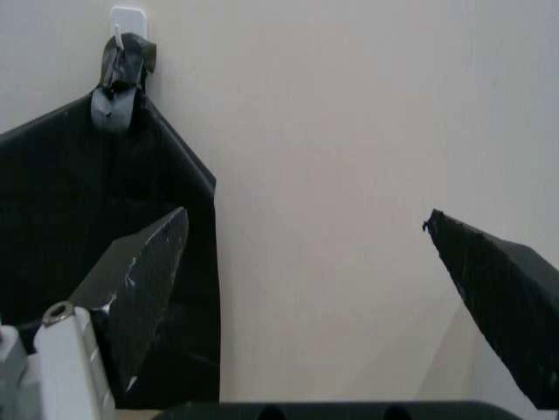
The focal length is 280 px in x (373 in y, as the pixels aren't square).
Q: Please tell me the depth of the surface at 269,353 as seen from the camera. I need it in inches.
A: 19.2
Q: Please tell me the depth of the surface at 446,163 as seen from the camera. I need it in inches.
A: 17.6
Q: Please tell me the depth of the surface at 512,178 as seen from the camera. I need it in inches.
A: 17.9
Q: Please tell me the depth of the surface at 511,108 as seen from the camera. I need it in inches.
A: 17.3
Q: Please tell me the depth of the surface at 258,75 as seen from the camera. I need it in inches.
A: 16.5
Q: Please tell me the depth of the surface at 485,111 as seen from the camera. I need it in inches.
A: 17.2
